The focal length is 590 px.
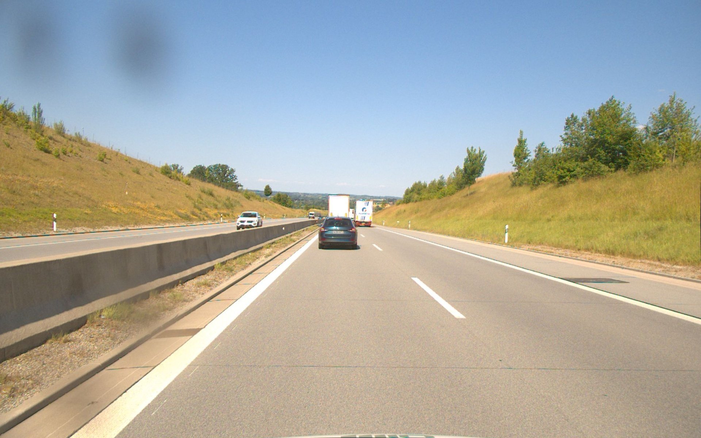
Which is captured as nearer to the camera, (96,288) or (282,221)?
(96,288)

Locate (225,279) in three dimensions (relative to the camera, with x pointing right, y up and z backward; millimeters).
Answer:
(-3020, -1418, -13666)

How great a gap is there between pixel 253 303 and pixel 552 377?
226 inches

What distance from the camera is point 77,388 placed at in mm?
5323

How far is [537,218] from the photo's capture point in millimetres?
40592

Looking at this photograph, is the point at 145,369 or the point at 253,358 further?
the point at 253,358

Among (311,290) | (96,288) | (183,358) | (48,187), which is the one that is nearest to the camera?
(183,358)

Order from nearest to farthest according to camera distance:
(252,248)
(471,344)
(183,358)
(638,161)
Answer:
(183,358) → (471,344) → (252,248) → (638,161)

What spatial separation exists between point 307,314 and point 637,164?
35.1 meters

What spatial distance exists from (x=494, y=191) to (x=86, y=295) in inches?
2796

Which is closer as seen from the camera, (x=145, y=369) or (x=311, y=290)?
(x=145, y=369)

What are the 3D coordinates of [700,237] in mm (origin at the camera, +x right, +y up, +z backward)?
(11678, -701, -19986)

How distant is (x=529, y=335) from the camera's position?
304 inches

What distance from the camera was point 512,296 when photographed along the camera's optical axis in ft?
38.1

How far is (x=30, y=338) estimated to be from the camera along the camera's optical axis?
6211 mm

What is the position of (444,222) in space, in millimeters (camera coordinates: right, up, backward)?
(10299, -815, -68874)

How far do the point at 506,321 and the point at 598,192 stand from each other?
31.3m

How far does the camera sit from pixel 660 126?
39601 millimetres

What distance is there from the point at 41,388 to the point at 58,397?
24 centimetres

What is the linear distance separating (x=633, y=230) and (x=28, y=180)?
140 feet

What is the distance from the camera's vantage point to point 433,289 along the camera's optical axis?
12358 millimetres

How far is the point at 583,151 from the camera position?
163ft

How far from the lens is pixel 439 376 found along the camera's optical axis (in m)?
5.72
